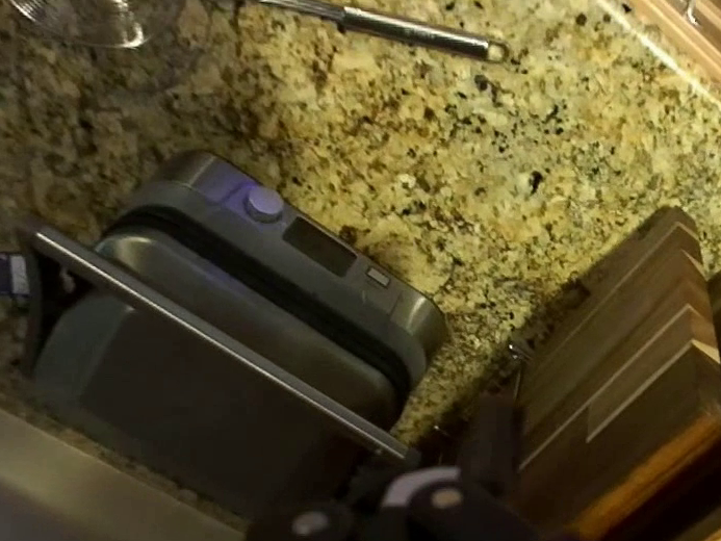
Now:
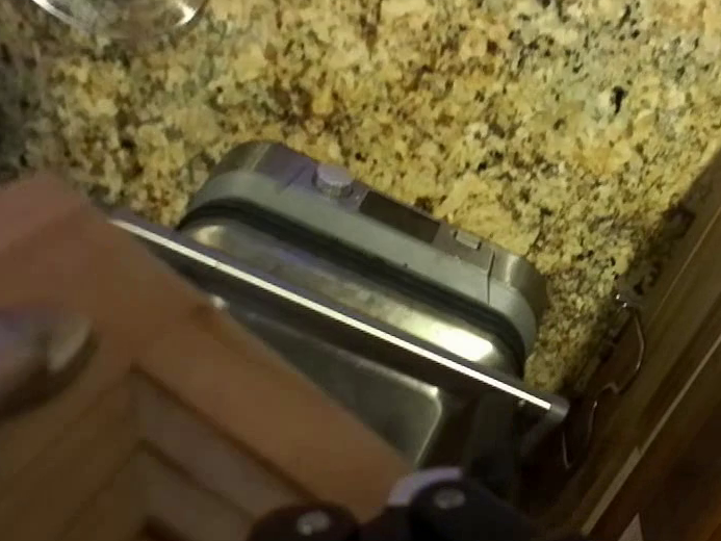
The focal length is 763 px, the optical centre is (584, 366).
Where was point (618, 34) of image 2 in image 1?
[543, 128]
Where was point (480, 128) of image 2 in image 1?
[408, 179]
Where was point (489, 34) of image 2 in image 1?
[428, 103]
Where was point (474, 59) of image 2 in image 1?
[412, 121]
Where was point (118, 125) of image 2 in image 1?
[79, 106]
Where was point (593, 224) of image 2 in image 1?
[498, 281]
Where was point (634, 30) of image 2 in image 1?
[558, 128]
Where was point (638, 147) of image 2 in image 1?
[547, 225]
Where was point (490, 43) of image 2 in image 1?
[428, 110]
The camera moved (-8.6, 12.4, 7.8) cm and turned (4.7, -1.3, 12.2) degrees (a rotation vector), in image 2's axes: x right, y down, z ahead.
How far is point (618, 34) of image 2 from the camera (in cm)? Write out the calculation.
Same point in image 1: (543, 128)
Lens distortion: small
Without the rotation = (543, 128) rotated by (-4.7, 1.3, -12.2) degrees = (519, 207)
Shift in y = 207 − 34 = 173 px
Pixels from centre = 207 − 366 = -159 px
Depth = (focal length × move down − pixels from centre × move ahead) ÷ shift = (763 × 12.4 − (-159) × 7.8) ÷ 173 = (9461.2 − (-1240.2)) ÷ 173 = 10701.4 ÷ 173 = 61.9 cm
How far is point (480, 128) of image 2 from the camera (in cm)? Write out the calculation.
Same point in image 1: (408, 179)
Lens distortion: small
Without the rotation = (408, 179) rotated by (-4.7, 1.3, -12.2) degrees = (400, 283)
Shift in y = 283 − 128 = 155 px
Pixels from centre = 283 − 366 = -83 px
Depth = (focal length × move down − pixels from centre × move ahead) ÷ shift = (763 × 12.4 − (-83) × 7.8) ÷ 155 = (9461.2 − (-647.4)) ÷ 155 = 10108.6 ÷ 155 = 65.2 cm
